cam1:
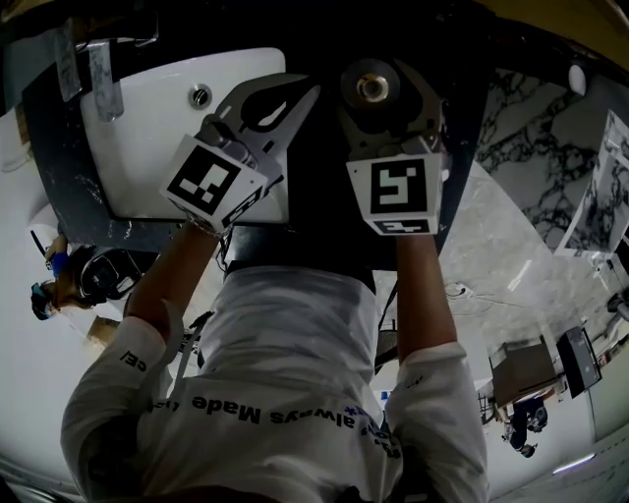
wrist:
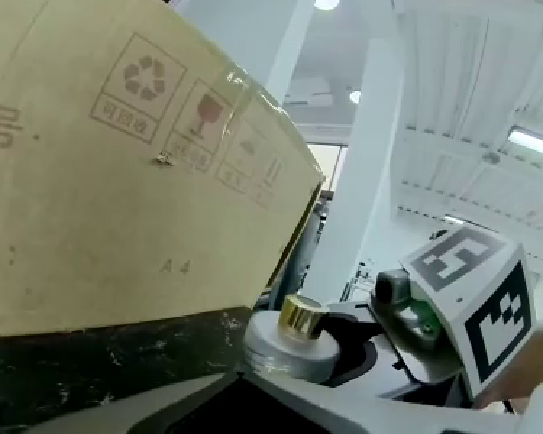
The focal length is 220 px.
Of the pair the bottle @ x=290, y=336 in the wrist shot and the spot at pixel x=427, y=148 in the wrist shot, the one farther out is the spot at pixel x=427, y=148 in the wrist shot.
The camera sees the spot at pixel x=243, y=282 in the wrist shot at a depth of 34.2 centimeters.
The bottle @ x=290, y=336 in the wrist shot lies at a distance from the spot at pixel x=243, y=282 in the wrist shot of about 22.4 centimeters.
